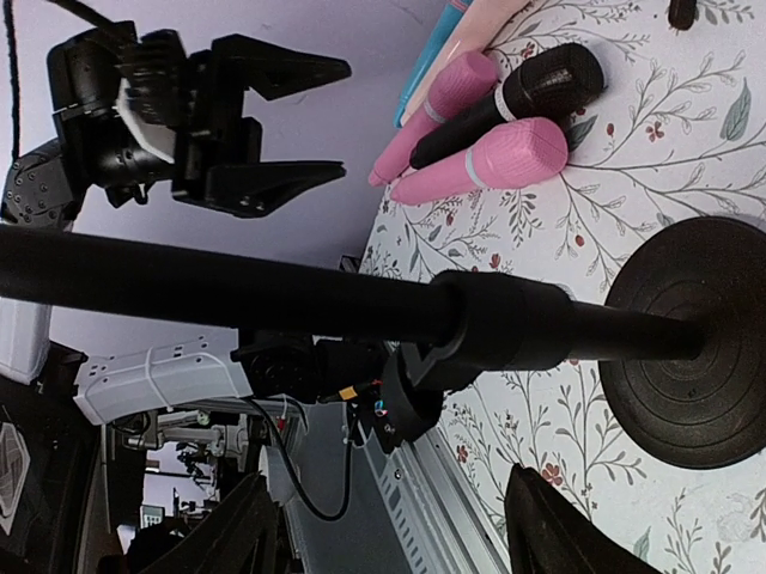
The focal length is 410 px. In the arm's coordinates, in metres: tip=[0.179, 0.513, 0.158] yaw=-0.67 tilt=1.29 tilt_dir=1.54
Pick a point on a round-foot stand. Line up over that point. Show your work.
Round-foot stand: pixel (695, 413)
Where the gripper would land: (657, 449)
Gap right in the image ≈ 0.024 m
Gap up in the image ≈ 0.011 m
Image right, in the arm's axes = (cos(yaw), sin(yaw)) = (cos(-0.67), sin(-0.67)) = (0.784, -0.621)
Image up, in the arm's axes = (-sin(yaw), cos(yaw)) = (0.621, 0.784)
Move = gap right * image right + gap up * image up = 0.024 * (0.784, -0.621) + 0.011 * (0.621, 0.784) = (0.026, -0.006) m
Target = tip + move = (0.179, 0.513) + (0.026, -0.006) = (0.205, 0.507) m
Distance to move = sqrt(0.026^2 + (-0.006)^2) = 0.027 m
Already lined up (within 0.02 m)? 0.027 >= 0.02, so no
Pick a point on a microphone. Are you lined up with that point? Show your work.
Microphone: pixel (559, 80)
Where the gripper would land: (657, 449)
Gap right in the image ≈ 0.020 m (as if seen from straight overhead; perspective puts the point's pixel left of the landing spot)
Gap up in the image ≈ 0.200 m
Image right, in the arm's axes = (cos(yaw), sin(yaw)) = (cos(-0.67), sin(-0.67)) = (0.784, -0.621)
Image up, in the arm's axes = (-sin(yaw), cos(yaw)) = (0.621, 0.784)
Move = gap right * image right + gap up * image up = 0.020 * (0.784, -0.621) + 0.200 * (0.621, 0.784) = (0.140, 0.144) m
Target = tip + move = (0.179, 0.513) + (0.140, 0.144) = (0.319, 0.657) m
Distance to move = sqrt(0.140^2 + 0.144^2) = 0.201 m
Lined up (within 0.02 m)? 0.201 >= 0.02, so no
